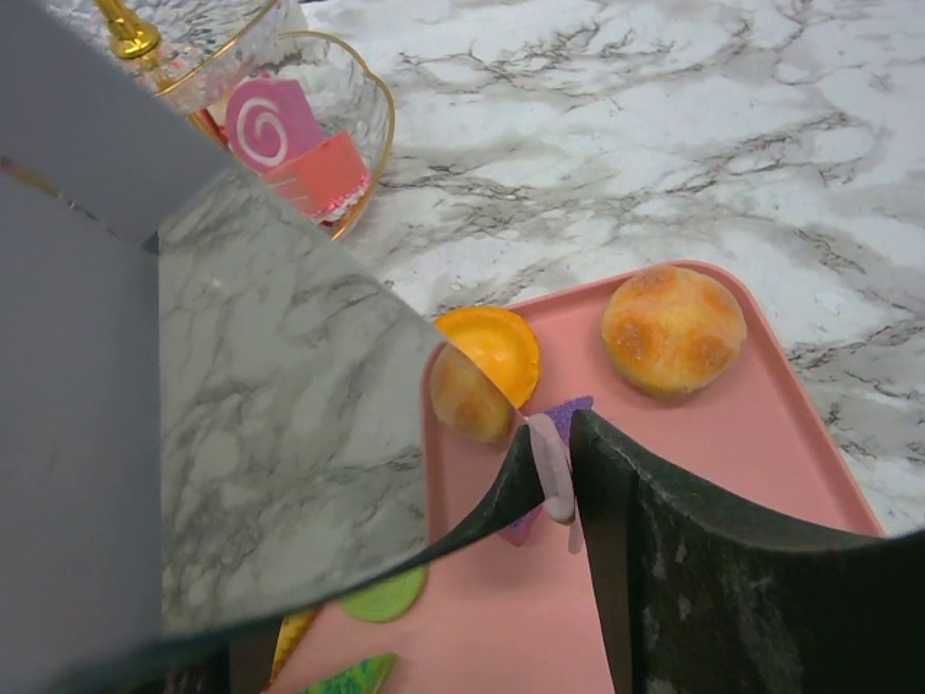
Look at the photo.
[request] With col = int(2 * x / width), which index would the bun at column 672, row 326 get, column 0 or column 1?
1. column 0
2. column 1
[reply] 2.
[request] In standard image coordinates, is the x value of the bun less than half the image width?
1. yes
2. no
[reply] 2.
